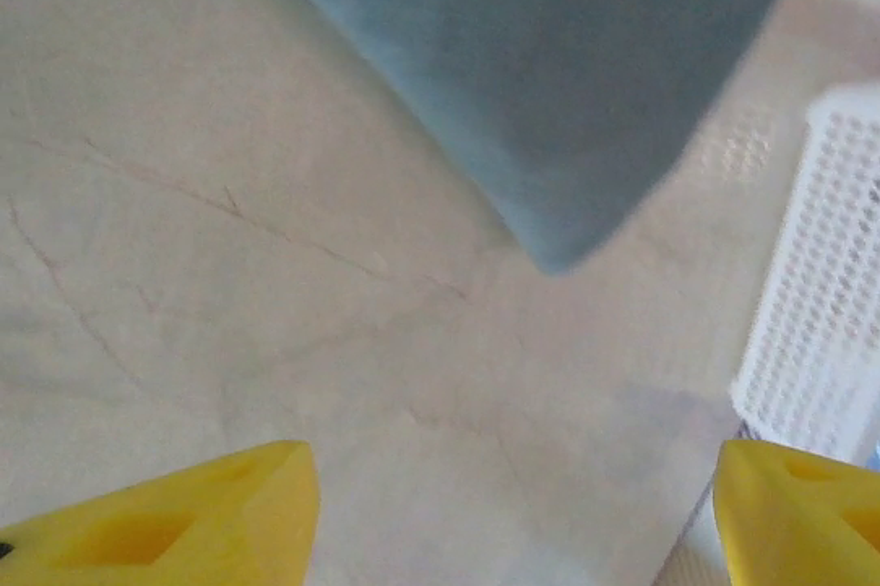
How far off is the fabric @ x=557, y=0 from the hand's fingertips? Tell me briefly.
The straight-line distance between the gripper tips and the fabric @ x=557, y=0 is 11.8 cm.
